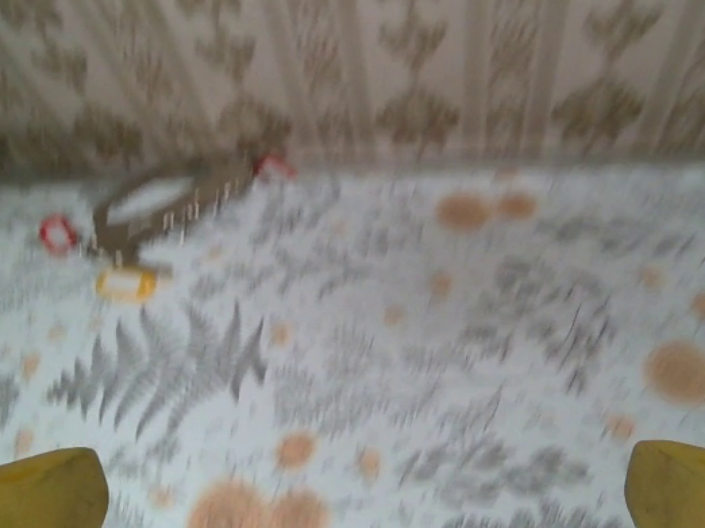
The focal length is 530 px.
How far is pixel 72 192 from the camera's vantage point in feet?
1.583

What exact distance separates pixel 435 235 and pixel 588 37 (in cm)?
17.4

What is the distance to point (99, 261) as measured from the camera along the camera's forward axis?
42.9 cm

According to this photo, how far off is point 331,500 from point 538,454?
120 millimetres

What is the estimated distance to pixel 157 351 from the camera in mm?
371

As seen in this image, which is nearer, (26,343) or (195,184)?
(26,343)

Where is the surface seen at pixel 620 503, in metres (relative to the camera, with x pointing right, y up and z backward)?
(0.143, -0.128, -0.276)

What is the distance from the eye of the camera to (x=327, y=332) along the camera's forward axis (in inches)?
14.22

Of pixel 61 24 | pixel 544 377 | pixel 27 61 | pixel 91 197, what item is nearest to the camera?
pixel 544 377

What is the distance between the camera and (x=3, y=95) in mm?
460

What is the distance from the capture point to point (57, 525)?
0.263 feet

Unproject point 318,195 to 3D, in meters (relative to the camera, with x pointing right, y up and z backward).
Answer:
(-0.028, 0.057, -0.437)

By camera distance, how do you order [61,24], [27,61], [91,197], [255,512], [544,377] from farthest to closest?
[91,197], [27,61], [61,24], [544,377], [255,512]

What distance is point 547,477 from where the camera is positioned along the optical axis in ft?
0.947

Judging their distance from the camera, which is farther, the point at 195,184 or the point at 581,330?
the point at 195,184

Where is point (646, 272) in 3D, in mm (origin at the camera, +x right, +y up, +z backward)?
(200, -6, -354)

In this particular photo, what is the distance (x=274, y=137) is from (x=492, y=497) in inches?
13.16

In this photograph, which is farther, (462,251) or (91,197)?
(91,197)

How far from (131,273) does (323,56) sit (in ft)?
0.731

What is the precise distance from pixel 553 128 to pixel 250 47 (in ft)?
0.818

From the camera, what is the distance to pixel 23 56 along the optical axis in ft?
1.395

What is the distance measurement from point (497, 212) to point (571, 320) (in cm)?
10.2

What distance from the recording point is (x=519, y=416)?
0.310 meters
